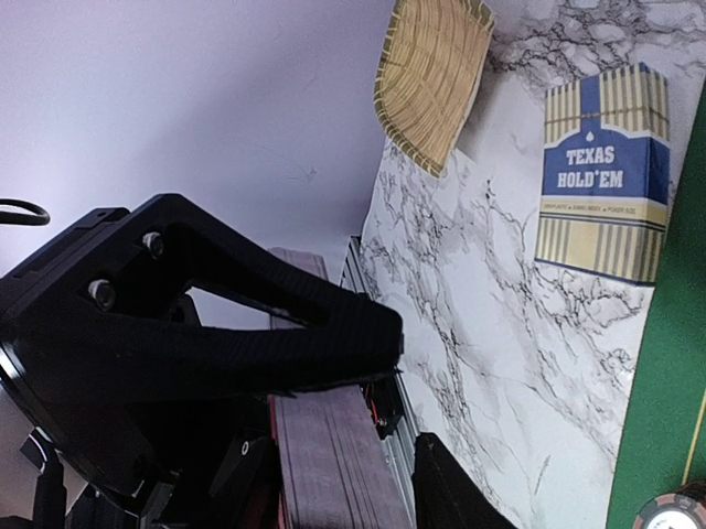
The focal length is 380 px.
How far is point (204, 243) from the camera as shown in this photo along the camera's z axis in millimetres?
93

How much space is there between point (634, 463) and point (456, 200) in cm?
23.1

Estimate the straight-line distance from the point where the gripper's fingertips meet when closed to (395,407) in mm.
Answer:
306

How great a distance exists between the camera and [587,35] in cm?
14.9

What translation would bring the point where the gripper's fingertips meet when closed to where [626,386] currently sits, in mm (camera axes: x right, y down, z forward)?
(123, 3, 36)

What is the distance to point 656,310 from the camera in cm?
11.8

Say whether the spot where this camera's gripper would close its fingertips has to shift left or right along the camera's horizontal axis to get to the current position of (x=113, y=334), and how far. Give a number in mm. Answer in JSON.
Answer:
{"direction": "left", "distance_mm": 43}

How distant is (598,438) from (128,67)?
59.3 cm

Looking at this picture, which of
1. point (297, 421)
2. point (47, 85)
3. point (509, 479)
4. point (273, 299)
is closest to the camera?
point (297, 421)

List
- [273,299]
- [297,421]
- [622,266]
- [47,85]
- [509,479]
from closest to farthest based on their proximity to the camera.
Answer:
[297,421], [273,299], [622,266], [509,479], [47,85]

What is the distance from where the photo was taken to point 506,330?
0.731 ft

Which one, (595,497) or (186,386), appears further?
(595,497)

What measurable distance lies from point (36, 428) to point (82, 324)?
6.0cm

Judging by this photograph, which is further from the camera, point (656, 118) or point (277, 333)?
point (656, 118)

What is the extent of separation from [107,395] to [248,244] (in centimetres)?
5.0

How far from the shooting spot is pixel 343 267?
2.178 feet

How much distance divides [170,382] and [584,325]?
18.0 centimetres

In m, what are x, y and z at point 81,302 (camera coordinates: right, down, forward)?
(-0.052, 0.008, 0.062)

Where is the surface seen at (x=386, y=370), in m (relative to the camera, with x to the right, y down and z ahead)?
(0.008, 0.021, 0.071)

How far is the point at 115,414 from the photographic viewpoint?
0.09 m

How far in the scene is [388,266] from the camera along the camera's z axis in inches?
17.51

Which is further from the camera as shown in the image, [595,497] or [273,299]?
[595,497]

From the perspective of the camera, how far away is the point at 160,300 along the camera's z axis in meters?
0.09

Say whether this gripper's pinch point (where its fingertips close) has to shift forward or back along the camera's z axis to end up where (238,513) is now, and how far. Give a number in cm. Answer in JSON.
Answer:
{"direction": "back", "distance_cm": 3.4}

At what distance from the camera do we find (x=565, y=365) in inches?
6.70

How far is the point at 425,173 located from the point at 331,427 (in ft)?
1.07

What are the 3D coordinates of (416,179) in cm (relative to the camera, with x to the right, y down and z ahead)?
(7.4, -8.5, 37.8)
